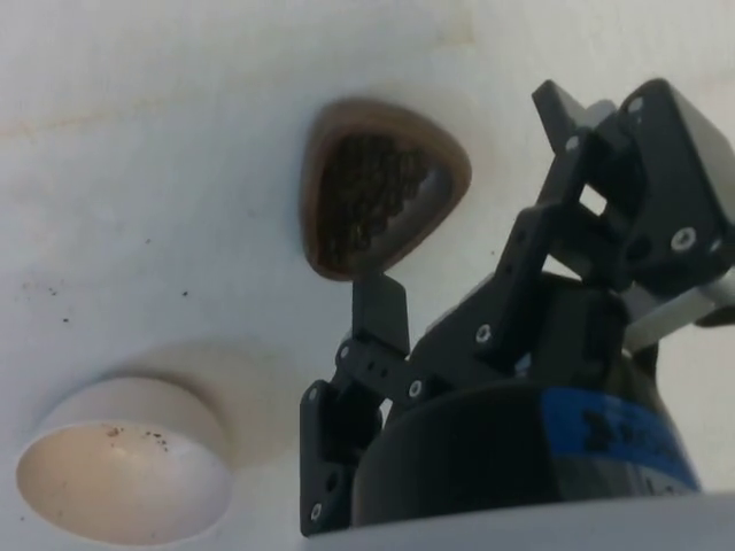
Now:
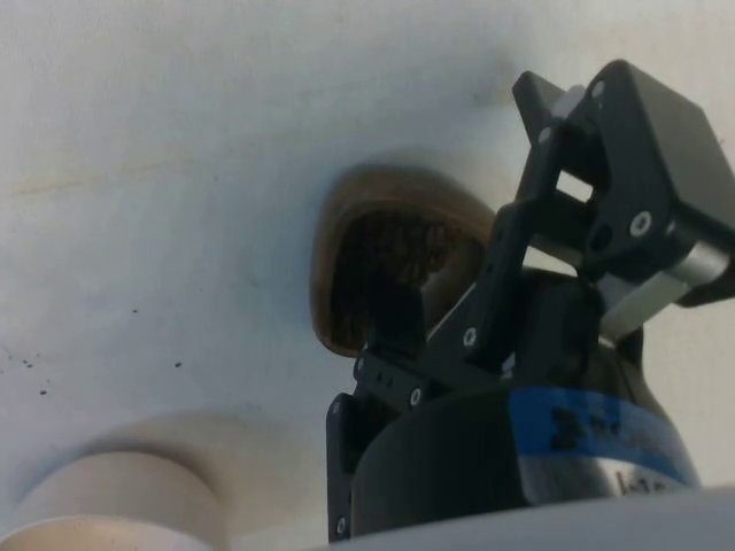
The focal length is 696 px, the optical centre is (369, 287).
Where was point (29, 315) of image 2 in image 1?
[53, 243]
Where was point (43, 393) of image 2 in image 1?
[65, 320]
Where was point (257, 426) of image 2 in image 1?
[257, 355]
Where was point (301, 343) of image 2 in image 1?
[294, 273]
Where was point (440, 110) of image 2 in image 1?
[409, 48]
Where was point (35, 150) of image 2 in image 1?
[61, 87]
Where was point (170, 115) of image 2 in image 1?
[177, 53]
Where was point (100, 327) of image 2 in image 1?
[116, 256]
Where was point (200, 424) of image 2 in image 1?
[205, 353]
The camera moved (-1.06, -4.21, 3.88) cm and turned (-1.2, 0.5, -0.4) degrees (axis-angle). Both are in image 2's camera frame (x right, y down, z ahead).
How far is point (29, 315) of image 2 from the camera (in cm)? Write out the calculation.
Same point in image 1: (53, 243)
Lens distortion: small
Without the rotation = (53, 243) rotated by (1.2, -0.5, 0.4) degrees = (46, 226)
Parallax in y = 226 - 315 = -89 px
Pixels from centre = 226 - 287 = -61 px
Depth = (focal length * move down - pixels from centre * move ahead) / parallax = (696 * (-4.21) - (-61) * 3.88) / (-89) = (-2930.16 - (-236.68)) / (-89) = -2693.48 / (-89) = 30.3 cm
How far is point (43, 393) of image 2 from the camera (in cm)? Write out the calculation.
Same point in image 1: (65, 320)
Lens distortion: small
Without the rotation = (65, 320) rotated by (1.2, -0.5, 0.4) degrees = (58, 303)
Parallax in y = 303 - 393 = -90 px
Pixels from centre = 303 - 287 = 16 px
Depth = (focal length * move down - pixels from centre * move ahead) / parallax = (696 * (-4.21) - 16 * 3.88) / (-90) = (-2930.16 - 62.08) / (-90) = -2992.24 / (-90) = 33.2 cm
